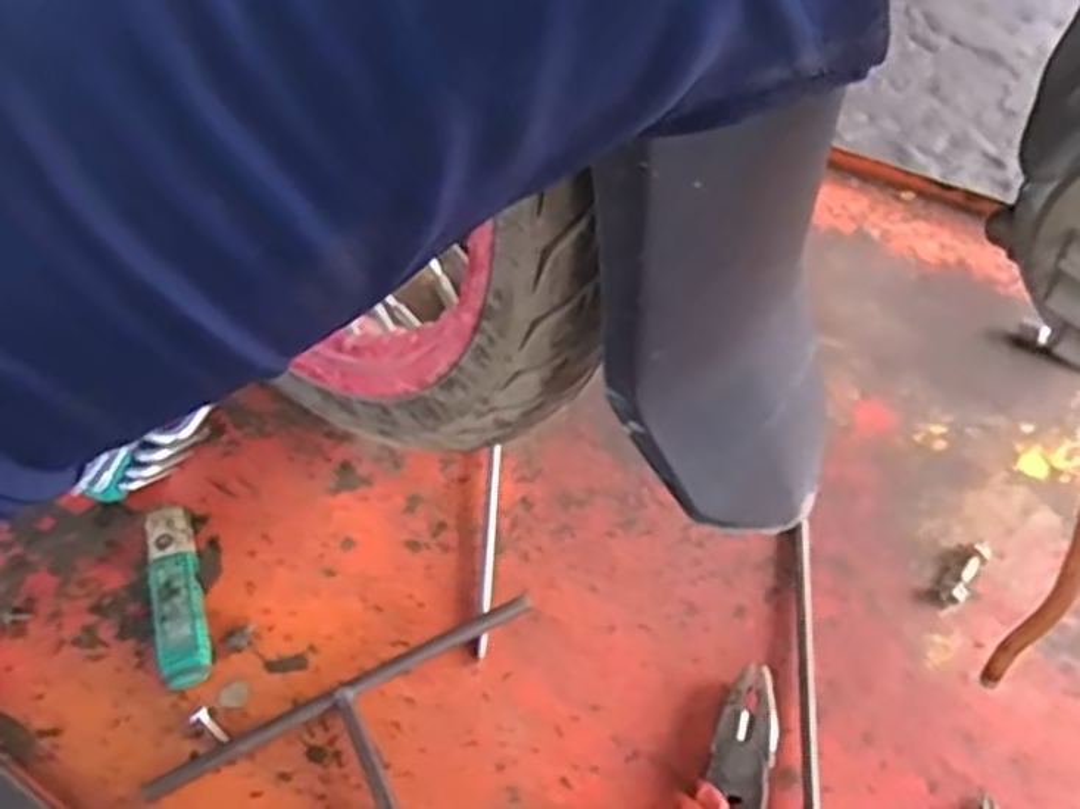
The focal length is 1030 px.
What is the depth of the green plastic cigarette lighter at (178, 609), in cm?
52.8
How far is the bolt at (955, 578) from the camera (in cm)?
50.9
